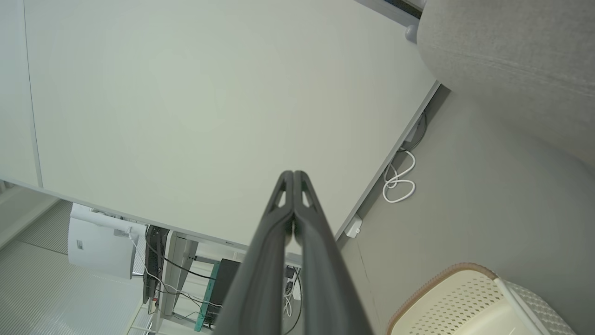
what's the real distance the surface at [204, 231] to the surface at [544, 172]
104.5 centimetres.
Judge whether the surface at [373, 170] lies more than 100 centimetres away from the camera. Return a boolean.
False
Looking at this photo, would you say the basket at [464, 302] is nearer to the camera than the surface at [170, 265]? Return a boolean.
True
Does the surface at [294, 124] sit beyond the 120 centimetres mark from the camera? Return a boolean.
False
